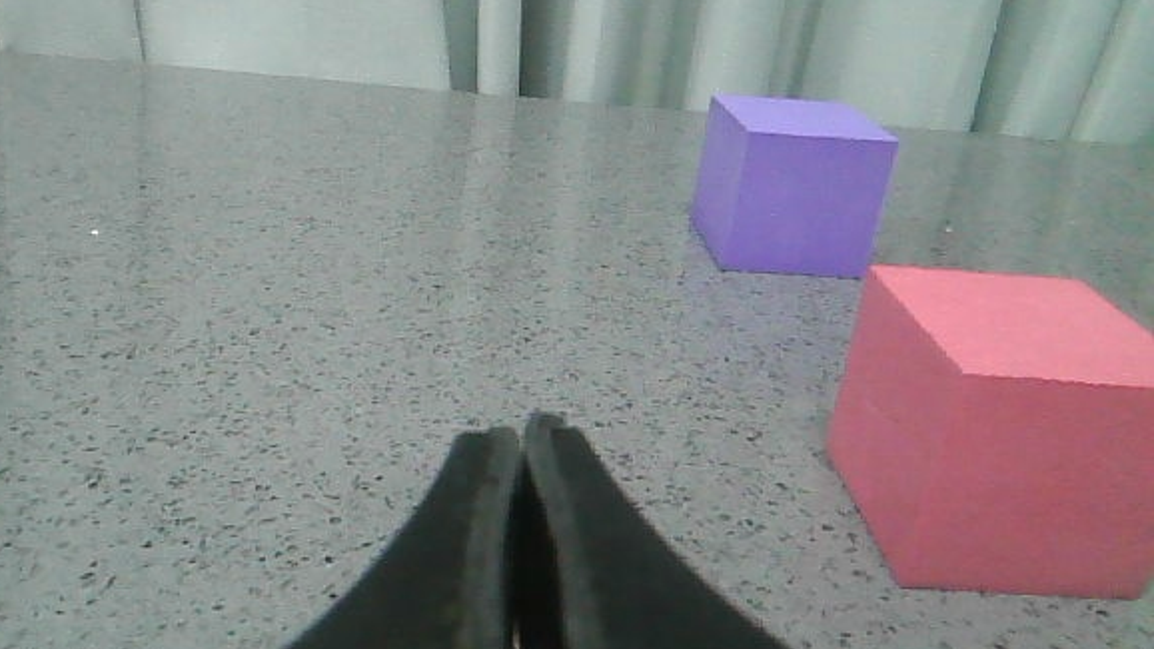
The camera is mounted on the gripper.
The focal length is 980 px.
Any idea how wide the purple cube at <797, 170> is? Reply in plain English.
Just about 7.8 cm.
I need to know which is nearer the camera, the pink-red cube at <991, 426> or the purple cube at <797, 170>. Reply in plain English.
It's the pink-red cube.
